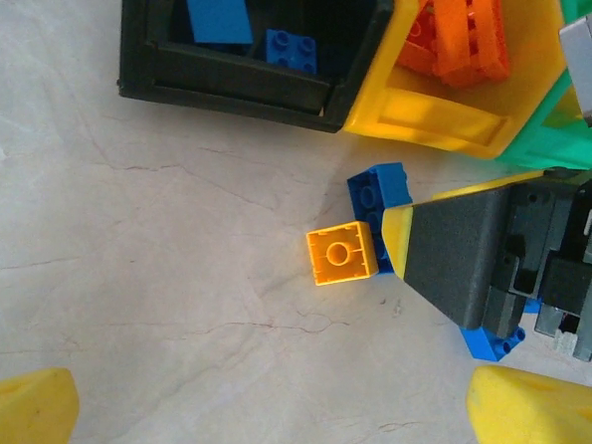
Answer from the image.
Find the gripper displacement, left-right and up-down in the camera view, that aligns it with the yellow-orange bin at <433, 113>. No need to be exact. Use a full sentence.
You point straight at the yellow-orange bin at <433, 113> after moving 0.10 meters right and 0.04 meters up.
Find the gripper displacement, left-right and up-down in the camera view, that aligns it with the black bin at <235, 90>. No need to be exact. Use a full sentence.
You point straight at the black bin at <235, 90> after moving 0.02 meters left and 0.05 meters up.
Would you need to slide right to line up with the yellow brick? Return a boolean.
true
